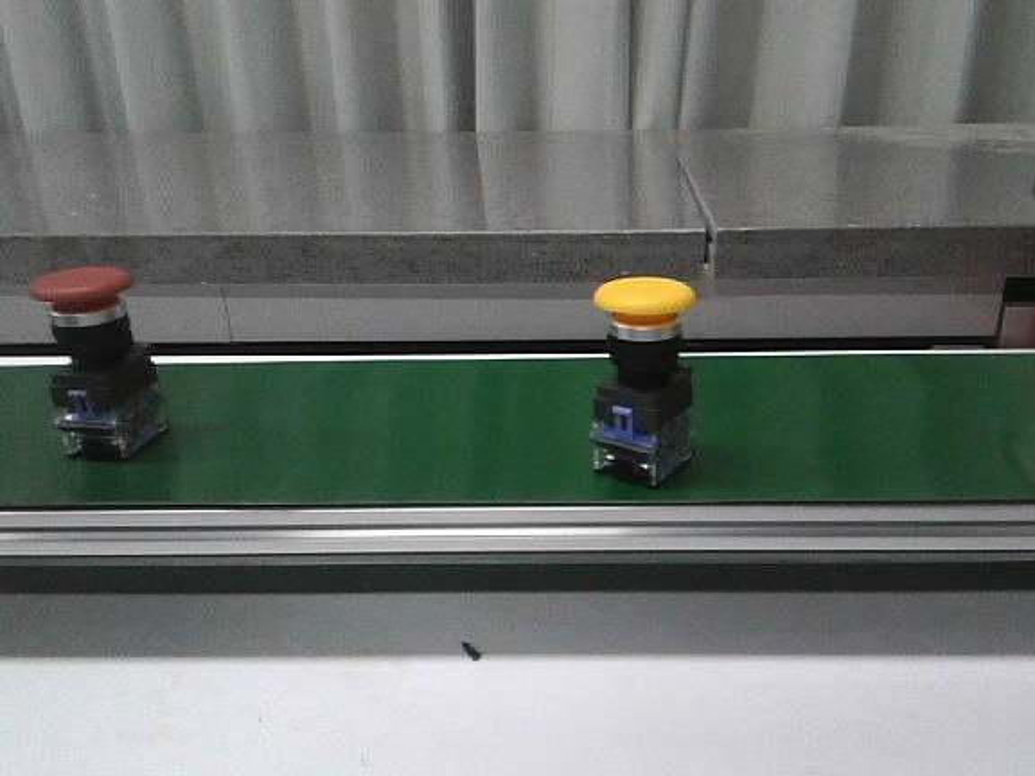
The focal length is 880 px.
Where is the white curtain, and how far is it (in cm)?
(69, 67), 127.1 cm
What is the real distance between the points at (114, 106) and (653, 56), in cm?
81.5
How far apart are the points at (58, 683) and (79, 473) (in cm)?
8.4
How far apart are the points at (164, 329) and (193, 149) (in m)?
0.729
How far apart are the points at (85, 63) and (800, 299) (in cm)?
116.7
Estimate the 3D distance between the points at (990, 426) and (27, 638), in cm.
42.5
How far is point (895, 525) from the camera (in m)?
0.343
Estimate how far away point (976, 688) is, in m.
0.338
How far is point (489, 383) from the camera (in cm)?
44.8
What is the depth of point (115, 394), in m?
0.372
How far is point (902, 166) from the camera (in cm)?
128.6
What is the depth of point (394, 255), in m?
0.650
